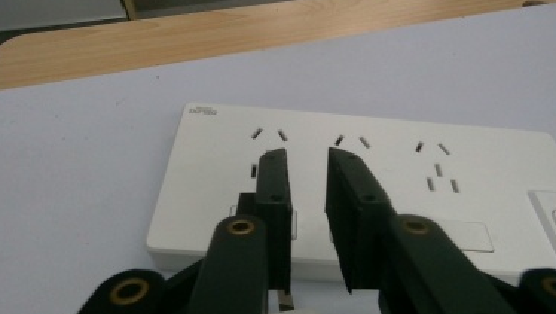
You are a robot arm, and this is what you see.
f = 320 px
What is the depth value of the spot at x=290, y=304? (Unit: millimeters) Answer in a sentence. That's 120 millimeters.
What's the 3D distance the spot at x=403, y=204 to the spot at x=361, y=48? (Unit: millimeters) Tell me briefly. About 158 millimeters.
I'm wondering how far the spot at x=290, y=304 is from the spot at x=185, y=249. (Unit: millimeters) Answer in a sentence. It's about 48 millimeters.
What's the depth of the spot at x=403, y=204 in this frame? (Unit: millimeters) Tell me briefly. 153 millimeters.
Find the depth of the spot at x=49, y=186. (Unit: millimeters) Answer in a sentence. I'd say 170 millimeters.
